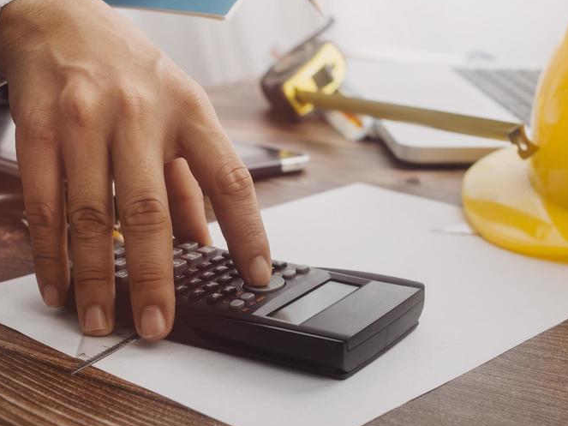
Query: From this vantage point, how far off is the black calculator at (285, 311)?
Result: Around 18.2 inches.
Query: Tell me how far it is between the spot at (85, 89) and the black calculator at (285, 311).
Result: Around 4.9 inches.
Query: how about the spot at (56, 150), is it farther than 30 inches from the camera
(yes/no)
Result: No.
